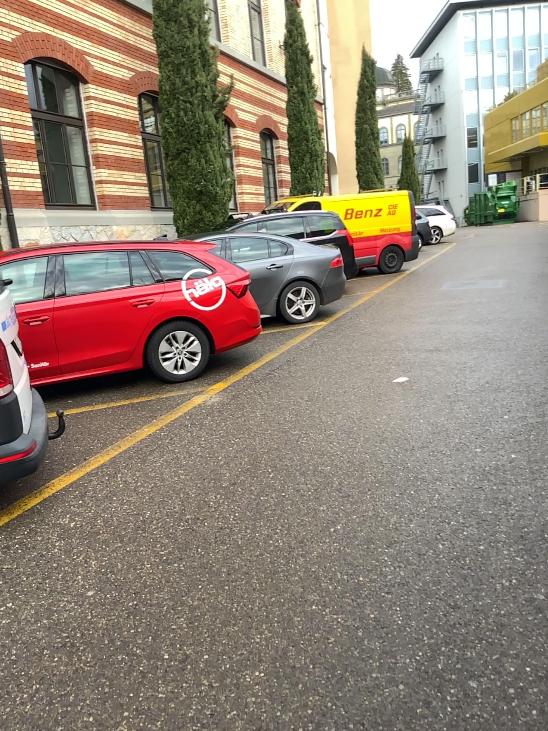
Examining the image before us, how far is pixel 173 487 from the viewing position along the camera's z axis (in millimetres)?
3707

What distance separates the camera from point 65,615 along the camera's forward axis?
257 centimetres

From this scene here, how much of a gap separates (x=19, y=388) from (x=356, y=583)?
211cm

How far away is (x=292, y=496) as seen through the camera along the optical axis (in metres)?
3.49

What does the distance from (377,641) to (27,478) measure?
8.39 feet

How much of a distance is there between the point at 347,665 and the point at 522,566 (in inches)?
37.9

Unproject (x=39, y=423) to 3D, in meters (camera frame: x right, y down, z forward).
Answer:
(-1.35, 0.33, 3.55)

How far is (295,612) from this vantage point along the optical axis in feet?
8.08

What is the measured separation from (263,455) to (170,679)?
2.01 metres

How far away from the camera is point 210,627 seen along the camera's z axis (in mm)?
2416

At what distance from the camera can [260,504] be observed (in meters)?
3.41

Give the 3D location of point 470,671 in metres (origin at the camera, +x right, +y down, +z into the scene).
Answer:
(0.66, 1.03, 2.09)

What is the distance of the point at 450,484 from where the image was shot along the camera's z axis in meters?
3.46

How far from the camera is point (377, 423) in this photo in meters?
4.52

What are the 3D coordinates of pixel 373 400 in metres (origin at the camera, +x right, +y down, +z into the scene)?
(0.81, 0.28, 4.99)

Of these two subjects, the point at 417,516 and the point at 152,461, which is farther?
the point at 152,461

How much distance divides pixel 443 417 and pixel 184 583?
8.06 ft

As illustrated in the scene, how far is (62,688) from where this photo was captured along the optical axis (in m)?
2.16

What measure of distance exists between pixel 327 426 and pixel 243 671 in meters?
2.49
